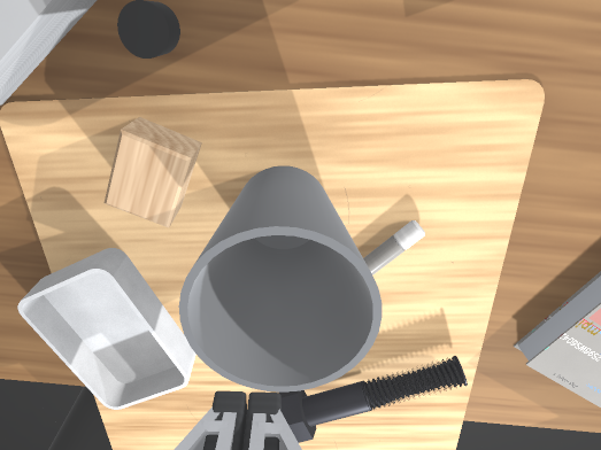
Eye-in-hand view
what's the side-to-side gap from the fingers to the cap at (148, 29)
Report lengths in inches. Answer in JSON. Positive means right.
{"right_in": -1.9}
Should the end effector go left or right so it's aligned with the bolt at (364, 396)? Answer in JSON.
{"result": "right"}
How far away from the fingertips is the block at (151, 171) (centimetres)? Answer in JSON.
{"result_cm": 12.1}
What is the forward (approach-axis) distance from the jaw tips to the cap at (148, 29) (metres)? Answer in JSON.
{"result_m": 0.114}
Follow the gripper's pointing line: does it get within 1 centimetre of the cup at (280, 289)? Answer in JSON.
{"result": false}
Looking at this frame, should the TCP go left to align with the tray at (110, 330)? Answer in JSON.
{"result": true}
